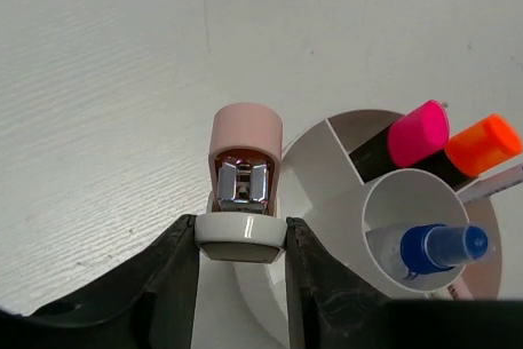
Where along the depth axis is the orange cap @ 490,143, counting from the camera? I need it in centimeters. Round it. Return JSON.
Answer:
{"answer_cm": 24}
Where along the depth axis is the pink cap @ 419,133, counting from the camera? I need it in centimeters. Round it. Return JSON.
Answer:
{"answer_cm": 22}
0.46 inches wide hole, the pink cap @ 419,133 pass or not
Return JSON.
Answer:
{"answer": false}
